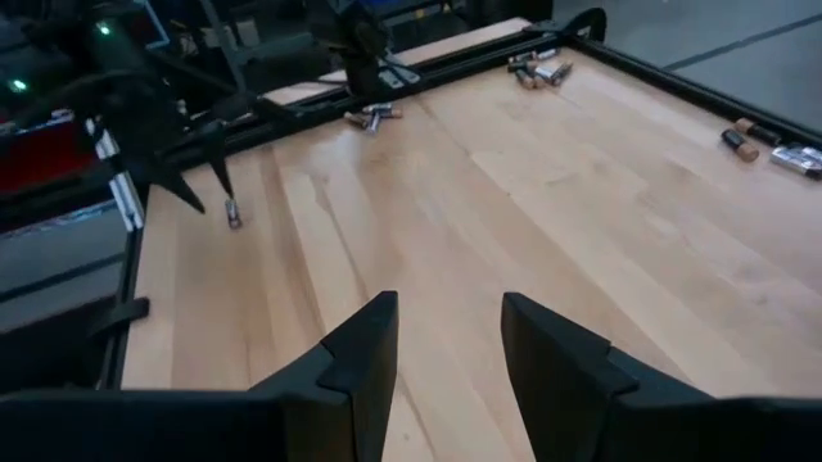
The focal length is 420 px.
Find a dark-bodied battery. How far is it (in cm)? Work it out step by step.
Pixel: (743, 148)
Opposite edges: (725, 131), (755, 160)
Size in pixels = √((755 - 725)² + (160 - 131)²) = 42 px
Physical size ≈ 4.7 cm
Distance = focal length × physical size / size in pixels = 420 × 4.7 / 42 = 47.0 cm
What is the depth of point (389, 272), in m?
0.41
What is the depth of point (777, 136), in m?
0.46
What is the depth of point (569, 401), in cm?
7.0
